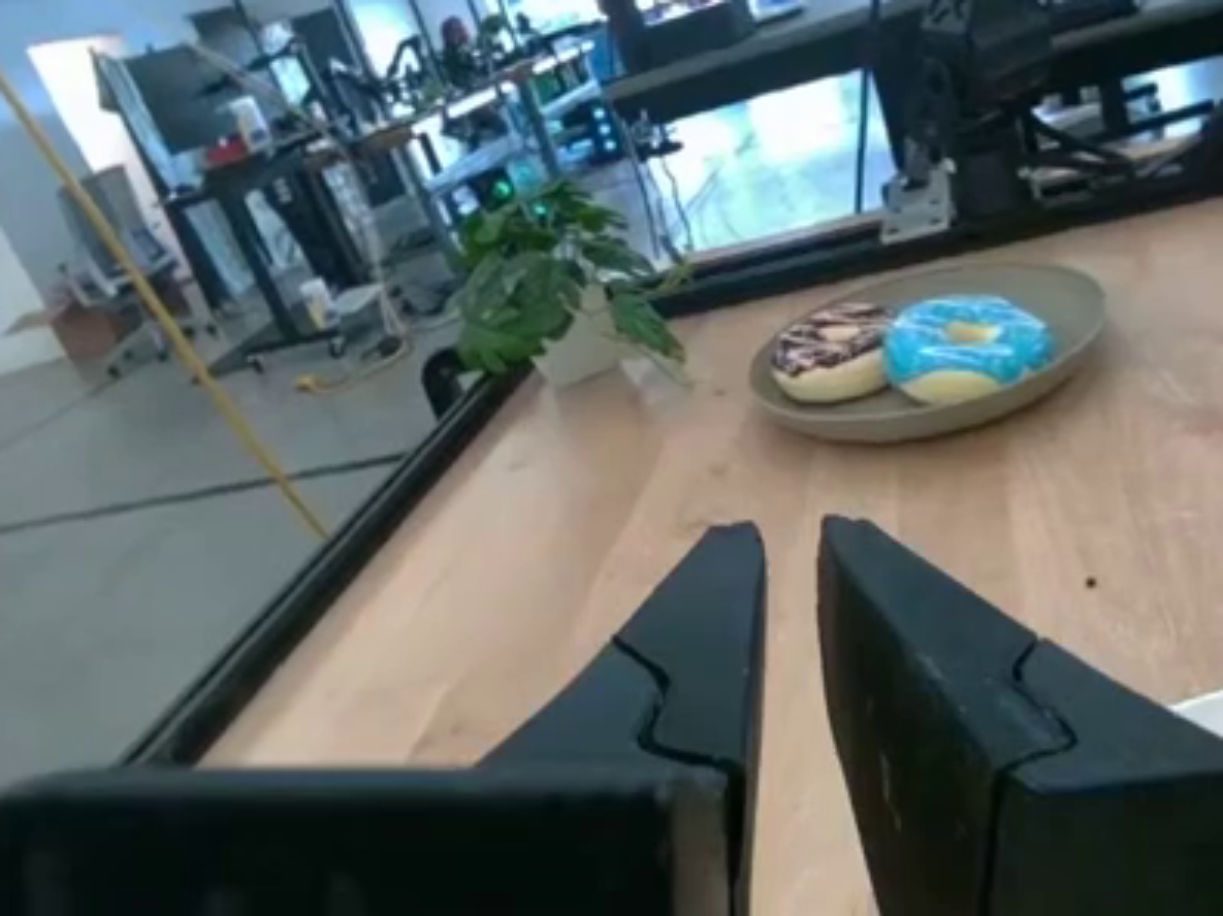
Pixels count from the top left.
(1) Quick one: is the blue-iced donut at pixel (964, 345) under 4 centimetres wide? True or false?
Solution: False.
(2) Which is nearer to the camera, would you say: the blue-iced donut at pixel (964, 345) or the grey plate at pixel (1054, 292)?
Solution: The blue-iced donut.
